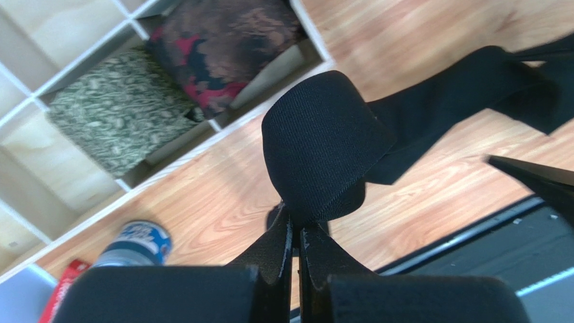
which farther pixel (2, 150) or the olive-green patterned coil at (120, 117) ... pixel (2, 150)
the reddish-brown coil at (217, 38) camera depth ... 200 millimetres
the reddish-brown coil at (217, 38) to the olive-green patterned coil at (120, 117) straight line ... 94 millimetres
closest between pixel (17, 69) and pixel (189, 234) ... pixel (17, 69)
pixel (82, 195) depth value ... 354 millimetres
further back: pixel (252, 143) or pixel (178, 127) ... pixel (252, 143)
